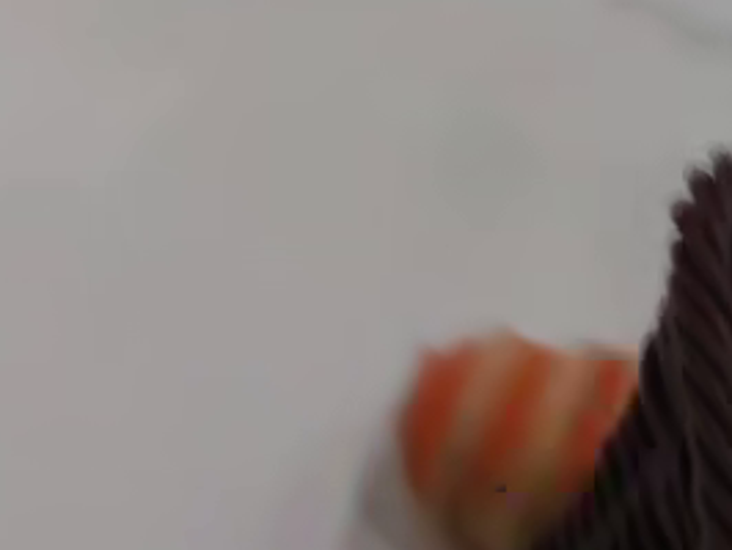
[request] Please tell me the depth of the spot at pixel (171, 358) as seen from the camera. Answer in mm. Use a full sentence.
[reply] The spot at pixel (171, 358) has a depth from the camera of 559mm.
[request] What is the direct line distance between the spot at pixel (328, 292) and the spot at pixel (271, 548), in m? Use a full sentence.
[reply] The segment joining the spot at pixel (328, 292) and the spot at pixel (271, 548) has a length of 0.111m.
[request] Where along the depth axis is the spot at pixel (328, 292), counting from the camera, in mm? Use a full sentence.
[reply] The camera is separated from the spot at pixel (328, 292) by 581mm.
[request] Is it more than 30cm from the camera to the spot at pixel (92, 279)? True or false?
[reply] true
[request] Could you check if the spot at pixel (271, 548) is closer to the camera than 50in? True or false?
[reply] true
